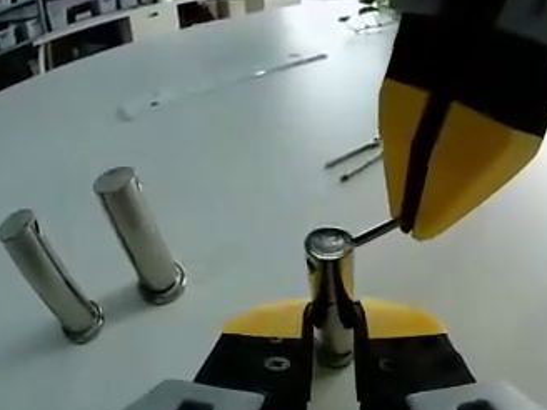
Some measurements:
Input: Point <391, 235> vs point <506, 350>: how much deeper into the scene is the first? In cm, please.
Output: Close to 6.8 centimeters.
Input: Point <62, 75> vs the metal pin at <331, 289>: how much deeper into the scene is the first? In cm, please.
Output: Close to 55.4 centimeters.
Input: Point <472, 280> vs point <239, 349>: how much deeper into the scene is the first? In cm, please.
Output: Close to 6.5 centimeters.
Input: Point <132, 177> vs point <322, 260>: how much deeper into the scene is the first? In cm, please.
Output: Close to 4.1 centimeters.
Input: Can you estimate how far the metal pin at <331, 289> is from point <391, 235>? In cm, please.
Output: Around 9.3 centimeters.
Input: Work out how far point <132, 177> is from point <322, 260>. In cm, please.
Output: 8.6 centimeters
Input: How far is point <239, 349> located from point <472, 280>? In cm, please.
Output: It comes to 12.1 centimeters.
